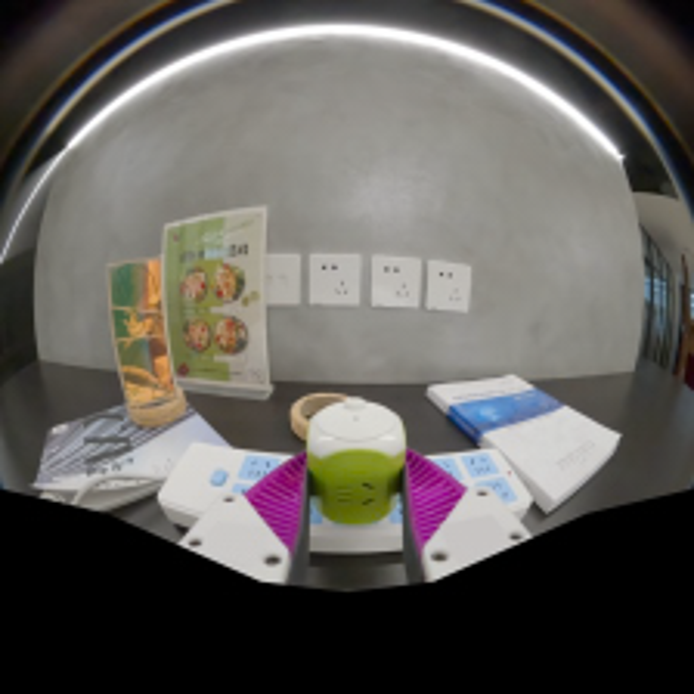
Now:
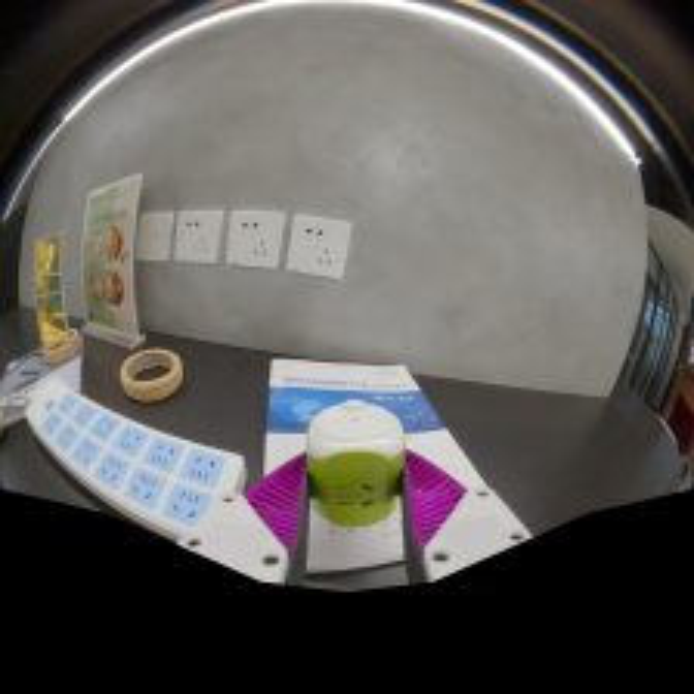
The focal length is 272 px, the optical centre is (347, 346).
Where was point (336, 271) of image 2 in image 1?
[463, 306]
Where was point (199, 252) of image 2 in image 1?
[339, 295]
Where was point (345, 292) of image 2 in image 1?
[469, 322]
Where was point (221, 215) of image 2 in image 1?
[359, 259]
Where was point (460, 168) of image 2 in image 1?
[527, 215]
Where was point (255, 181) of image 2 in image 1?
[389, 228]
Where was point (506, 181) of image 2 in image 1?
[554, 219]
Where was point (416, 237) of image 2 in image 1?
[510, 272]
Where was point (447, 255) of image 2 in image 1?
[529, 284]
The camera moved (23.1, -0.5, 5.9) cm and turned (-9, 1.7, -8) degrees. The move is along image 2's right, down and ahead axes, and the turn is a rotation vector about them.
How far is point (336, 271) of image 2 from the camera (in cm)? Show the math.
In image 1: (463, 306)
Lens distortion: too large to triangulate
Depth ≈ 40.0 cm
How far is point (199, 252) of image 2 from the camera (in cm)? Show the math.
In image 1: (339, 295)
Lens distortion: too large to triangulate
Depth ≈ 37.6 cm
